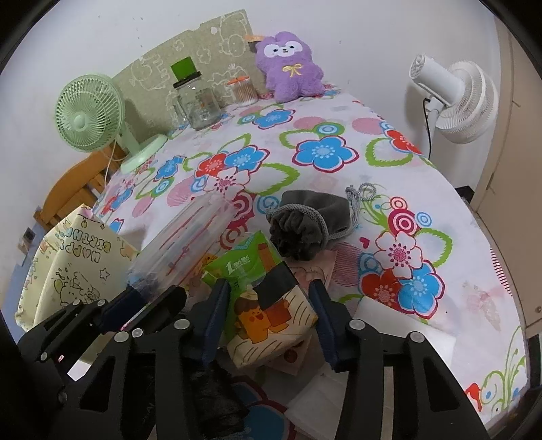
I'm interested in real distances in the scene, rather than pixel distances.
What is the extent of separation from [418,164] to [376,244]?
12.6 centimetres

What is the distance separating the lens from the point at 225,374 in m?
0.117

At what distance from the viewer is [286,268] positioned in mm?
117

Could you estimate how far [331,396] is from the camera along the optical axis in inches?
3.65

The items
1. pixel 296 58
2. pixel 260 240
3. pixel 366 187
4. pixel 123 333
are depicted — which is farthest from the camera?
pixel 296 58

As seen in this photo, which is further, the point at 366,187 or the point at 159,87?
the point at 159,87

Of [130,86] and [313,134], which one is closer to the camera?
[313,134]

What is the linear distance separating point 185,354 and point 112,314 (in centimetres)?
7.7

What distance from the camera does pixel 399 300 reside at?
4.61 inches

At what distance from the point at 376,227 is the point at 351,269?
0.144ft

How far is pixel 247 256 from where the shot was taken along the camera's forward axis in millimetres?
125

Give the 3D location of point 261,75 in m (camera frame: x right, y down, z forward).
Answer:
(-0.023, -0.436, 0.464)

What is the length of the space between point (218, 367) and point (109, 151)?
76.5 cm

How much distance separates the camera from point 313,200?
0.143 meters

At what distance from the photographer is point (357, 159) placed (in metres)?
0.214

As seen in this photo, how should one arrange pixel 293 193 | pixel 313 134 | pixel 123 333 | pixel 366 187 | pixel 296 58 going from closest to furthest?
pixel 123 333 < pixel 293 193 < pixel 366 187 < pixel 313 134 < pixel 296 58

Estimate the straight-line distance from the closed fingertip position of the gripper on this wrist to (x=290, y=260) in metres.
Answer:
0.031

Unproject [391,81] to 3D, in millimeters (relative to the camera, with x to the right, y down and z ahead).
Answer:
(391, -483, 452)

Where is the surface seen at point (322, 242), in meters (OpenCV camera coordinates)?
(0.036, 0.007, 0.139)

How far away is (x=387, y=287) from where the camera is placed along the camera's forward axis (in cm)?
12.6

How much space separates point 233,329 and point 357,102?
0.420 m

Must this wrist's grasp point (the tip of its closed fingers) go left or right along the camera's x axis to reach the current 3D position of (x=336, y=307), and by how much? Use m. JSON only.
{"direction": "right", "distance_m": 0.031}

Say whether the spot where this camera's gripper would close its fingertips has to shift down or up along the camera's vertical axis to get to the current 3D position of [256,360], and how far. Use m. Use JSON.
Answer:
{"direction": "down", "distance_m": 0.029}

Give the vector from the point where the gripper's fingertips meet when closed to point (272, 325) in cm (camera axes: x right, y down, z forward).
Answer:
(0.1, 1.1, -3.1)

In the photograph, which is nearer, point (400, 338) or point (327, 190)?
point (400, 338)

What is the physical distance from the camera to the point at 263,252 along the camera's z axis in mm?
126

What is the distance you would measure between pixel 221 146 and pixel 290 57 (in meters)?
0.274
